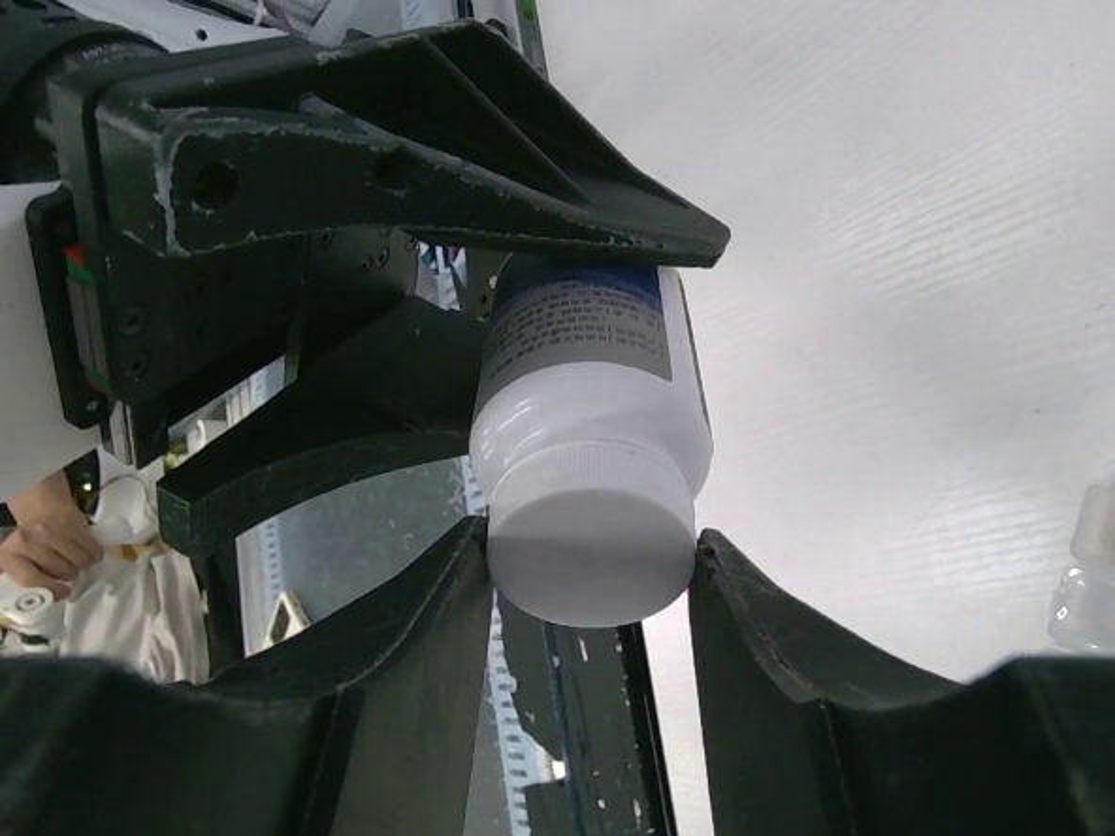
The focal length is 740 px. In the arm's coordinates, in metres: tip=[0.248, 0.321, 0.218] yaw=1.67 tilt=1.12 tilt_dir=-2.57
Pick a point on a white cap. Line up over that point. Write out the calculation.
White cap: pixel (592, 518)
Where the gripper would land: (591, 540)
Offset right in the image ≈ 0.015 m
Offset up in the image ≈ 0.005 m
Image right, in the arm's axes = (cos(yaw), sin(yaw)) = (cos(1.67), sin(1.67)) = (-0.099, 0.995)
Image up, in the arm's axes = (-sin(yaw), cos(yaw)) = (-0.995, -0.099)
Move = offset right * image right + offset up * image up = 0.015 * (-0.099, 0.995) + 0.005 * (-0.995, -0.099) = (-0.006, 0.014) m
New position = tip + move = (0.248, 0.321) + (-0.006, 0.014) = (0.242, 0.335) m
Length of the move = sqrt((-0.006)^2 + 0.014^2) = 0.015 m
Lined up before moving (within 0.02 m)? 0.015 < 0.02, so yes
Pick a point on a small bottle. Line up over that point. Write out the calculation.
Small bottle: pixel (592, 432)
Where the gripper would land: (591, 540)
Offset right in the image ≈ 0.010 m
Offset up in the image ≈ 0.020 m
Image right, in the arm's axes = (cos(yaw), sin(yaw)) = (cos(1.67), sin(1.67)) = (-0.099, 0.995)
Image up, in the arm's axes = (-sin(yaw), cos(yaw)) = (-0.995, -0.099)
Move = offset right * image right + offset up * image up = 0.010 * (-0.099, 0.995) + 0.020 * (-0.995, -0.099) = (-0.021, 0.008) m
New position = tip + move = (0.248, 0.321) + (-0.021, 0.008) = (0.227, 0.329) m
Length of the move = sqrt((-0.021)^2 + 0.008^2) = 0.022 m
Lined up before moving (within 0.02 m)? 0.022 >= 0.02, so no
